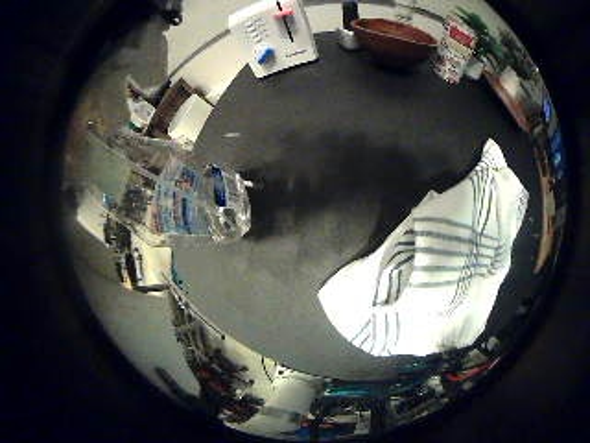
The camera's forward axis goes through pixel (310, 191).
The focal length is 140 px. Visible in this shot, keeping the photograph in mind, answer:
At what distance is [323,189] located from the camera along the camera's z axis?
0.18 meters

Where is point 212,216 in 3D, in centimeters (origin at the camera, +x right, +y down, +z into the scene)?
(-8.4, 2.4, 9.8)

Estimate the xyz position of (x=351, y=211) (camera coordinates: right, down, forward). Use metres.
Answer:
(0.047, 0.029, 0.166)

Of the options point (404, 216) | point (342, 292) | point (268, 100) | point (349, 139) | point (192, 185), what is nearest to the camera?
point (192, 185)

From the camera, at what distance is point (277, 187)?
0.20 meters

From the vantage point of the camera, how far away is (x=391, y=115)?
0.19 metres

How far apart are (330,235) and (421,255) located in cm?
11.0

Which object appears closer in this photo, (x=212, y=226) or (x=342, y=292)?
(x=212, y=226)

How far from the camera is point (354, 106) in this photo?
0.21 meters

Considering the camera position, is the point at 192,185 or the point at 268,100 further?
the point at 268,100

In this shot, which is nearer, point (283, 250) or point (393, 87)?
point (283, 250)

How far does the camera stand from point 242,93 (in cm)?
29.0

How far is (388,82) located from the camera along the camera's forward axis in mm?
208

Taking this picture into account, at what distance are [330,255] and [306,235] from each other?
0.04 metres

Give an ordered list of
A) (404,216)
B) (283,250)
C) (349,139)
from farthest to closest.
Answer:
(349,139) > (283,250) > (404,216)

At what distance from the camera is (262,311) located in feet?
0.50

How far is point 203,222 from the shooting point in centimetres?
8.8

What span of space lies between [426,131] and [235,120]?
367mm

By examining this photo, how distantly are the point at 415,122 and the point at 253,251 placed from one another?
1.041ft

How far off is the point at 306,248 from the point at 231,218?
9.6 cm

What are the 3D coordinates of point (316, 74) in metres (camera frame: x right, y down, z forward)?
(0.006, -0.246, 0.249)

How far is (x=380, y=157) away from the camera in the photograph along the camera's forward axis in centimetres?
17.4

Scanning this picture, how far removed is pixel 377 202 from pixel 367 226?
1.24 inches
